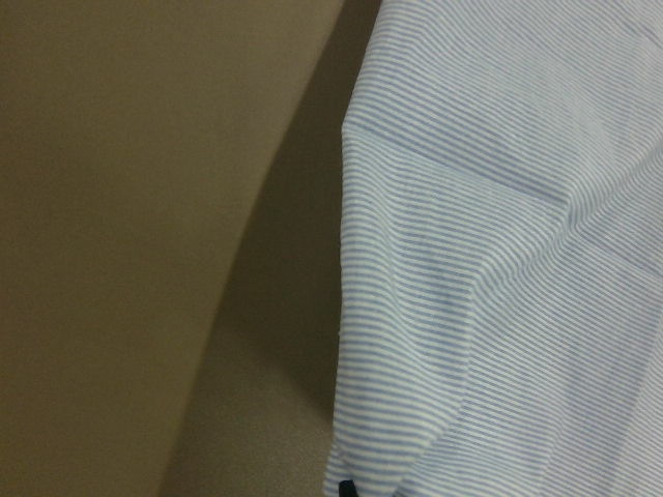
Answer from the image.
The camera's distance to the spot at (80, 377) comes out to 168 millimetres.
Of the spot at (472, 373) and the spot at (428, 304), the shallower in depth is the spot at (428, 304).
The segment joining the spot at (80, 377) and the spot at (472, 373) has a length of 152 millimetres.
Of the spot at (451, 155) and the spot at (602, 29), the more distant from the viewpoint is the spot at (602, 29).
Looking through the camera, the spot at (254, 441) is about 186 millimetres away.
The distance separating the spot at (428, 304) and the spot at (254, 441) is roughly 85 millimetres.
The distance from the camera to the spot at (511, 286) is 203 millimetres.
